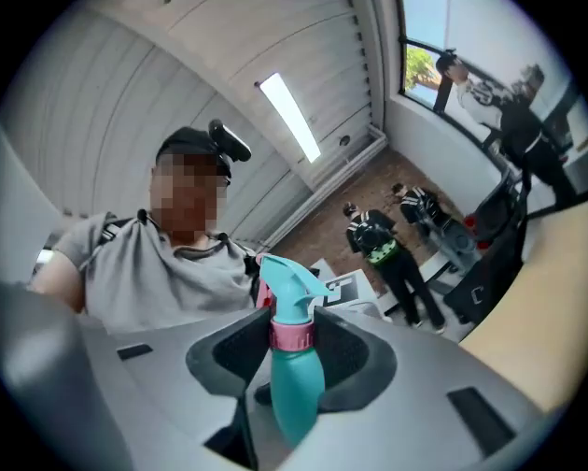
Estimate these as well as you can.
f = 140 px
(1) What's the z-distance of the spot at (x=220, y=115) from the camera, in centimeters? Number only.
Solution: 107.3
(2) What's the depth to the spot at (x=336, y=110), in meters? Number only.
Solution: 1.599
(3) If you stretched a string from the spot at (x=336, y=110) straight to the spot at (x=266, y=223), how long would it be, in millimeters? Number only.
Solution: 2317
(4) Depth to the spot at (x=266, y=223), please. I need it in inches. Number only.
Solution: 112.5
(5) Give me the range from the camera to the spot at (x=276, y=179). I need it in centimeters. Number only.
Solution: 217.2
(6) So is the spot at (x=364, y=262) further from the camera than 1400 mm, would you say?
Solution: Yes.
